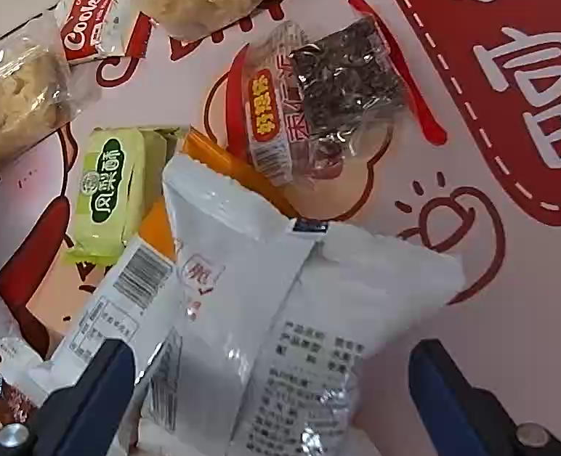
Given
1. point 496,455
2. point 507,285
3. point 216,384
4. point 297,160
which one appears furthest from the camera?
point 297,160

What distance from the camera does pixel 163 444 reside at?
15.5cm

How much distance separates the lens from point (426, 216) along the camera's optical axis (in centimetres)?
16.0

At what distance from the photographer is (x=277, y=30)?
0.195 m

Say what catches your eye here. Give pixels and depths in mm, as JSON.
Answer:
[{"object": "flat green packet", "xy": [114, 191], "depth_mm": 179}, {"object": "red-and-white cookie packet", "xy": [96, 19], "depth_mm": 220}]

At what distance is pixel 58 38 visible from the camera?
0.207 meters

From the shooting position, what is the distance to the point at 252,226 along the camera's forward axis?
0.118 metres

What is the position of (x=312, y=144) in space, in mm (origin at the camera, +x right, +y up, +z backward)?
(13, 33, -171)

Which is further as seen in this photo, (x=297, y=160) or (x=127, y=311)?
(x=297, y=160)

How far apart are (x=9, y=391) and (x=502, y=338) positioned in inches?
8.36

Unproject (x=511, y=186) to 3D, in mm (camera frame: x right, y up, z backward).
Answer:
(89, 16, -154)

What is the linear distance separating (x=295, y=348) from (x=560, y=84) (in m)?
0.159

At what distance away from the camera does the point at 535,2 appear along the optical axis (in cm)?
17.1

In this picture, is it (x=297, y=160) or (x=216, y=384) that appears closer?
(x=216, y=384)

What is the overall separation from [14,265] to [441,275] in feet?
0.682

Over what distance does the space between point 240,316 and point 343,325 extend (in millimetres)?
25

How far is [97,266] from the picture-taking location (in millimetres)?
192

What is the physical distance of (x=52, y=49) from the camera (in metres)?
0.205
